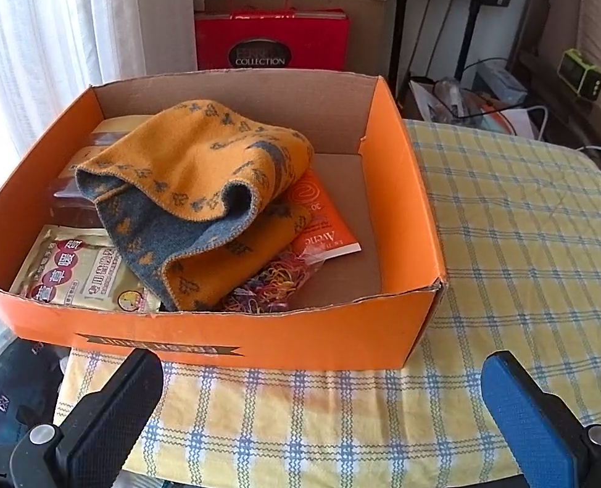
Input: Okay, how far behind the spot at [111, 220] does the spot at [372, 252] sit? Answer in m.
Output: 0.055 meters
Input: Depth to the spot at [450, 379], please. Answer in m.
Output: 0.227 meters
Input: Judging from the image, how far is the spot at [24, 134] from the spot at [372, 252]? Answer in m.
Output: 0.409 meters
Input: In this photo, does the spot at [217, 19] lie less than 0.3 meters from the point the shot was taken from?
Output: No
